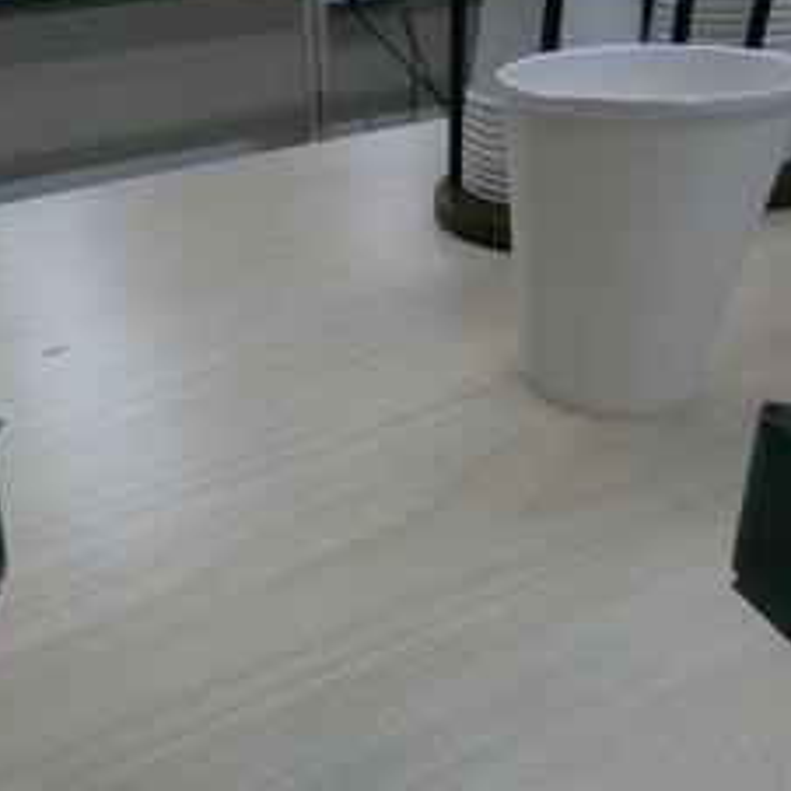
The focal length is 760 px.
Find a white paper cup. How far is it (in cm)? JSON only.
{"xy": [649, 124], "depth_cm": 17.2}
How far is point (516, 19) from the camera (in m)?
0.303
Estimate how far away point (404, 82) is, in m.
1.858
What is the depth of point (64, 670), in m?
0.156
